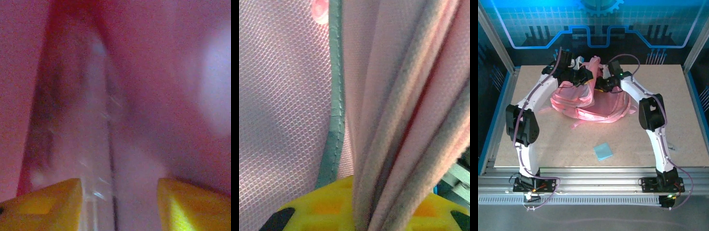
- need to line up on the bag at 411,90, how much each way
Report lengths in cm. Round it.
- Right: 1 centimetre; up: 5 centimetres.
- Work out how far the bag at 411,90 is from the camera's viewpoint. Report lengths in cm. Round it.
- Roughly 6 centimetres.
